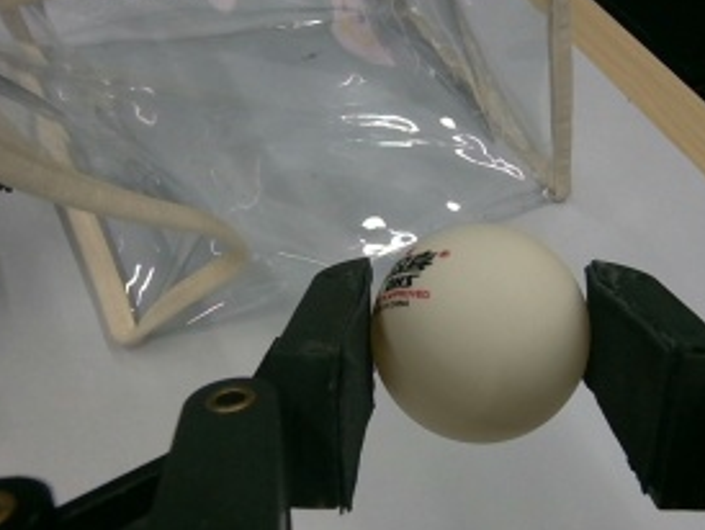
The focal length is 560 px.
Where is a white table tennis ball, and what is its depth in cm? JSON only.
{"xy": [482, 325], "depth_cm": 8.3}
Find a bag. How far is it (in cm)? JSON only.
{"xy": [258, 124], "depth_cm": 32.5}
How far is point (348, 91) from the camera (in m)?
0.355
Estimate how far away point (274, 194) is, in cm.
29.8
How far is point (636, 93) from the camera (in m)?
0.447
